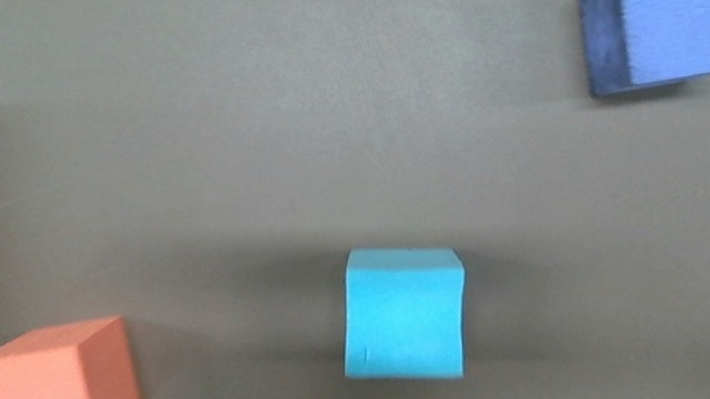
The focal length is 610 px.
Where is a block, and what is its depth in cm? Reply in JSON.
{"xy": [403, 310], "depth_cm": 31.0}
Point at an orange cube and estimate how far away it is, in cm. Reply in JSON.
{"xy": [55, 393], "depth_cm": 32.0}
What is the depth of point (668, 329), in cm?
37.0
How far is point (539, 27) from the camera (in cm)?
34.7
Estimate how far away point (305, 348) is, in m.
0.377
